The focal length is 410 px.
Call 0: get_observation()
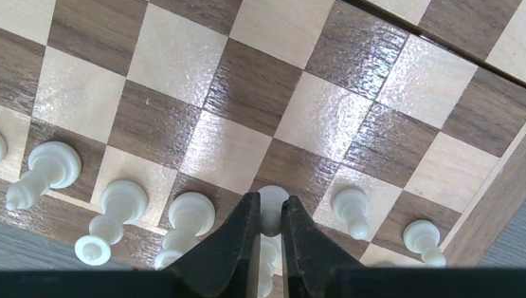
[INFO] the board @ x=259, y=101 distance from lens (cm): 16
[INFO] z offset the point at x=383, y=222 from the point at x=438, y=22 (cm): 3
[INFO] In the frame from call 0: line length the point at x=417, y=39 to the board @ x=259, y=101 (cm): 6
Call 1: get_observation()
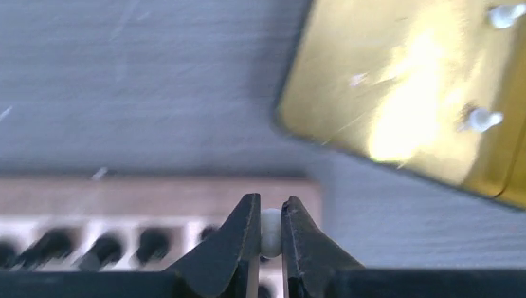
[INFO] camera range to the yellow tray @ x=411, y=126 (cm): 28
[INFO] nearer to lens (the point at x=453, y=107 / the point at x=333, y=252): point at x=333, y=252
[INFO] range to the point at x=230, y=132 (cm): 28
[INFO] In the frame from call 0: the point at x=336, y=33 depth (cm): 15
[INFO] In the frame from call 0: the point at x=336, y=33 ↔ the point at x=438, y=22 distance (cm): 4
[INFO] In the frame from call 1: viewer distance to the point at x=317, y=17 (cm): 27
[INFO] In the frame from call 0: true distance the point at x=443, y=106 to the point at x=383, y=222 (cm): 6
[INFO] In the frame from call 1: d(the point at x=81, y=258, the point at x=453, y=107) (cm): 26
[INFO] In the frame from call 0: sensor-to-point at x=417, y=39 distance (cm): 15
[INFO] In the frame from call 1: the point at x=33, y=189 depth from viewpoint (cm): 25
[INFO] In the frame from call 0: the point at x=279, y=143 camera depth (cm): 17
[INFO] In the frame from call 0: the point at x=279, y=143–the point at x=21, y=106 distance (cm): 10
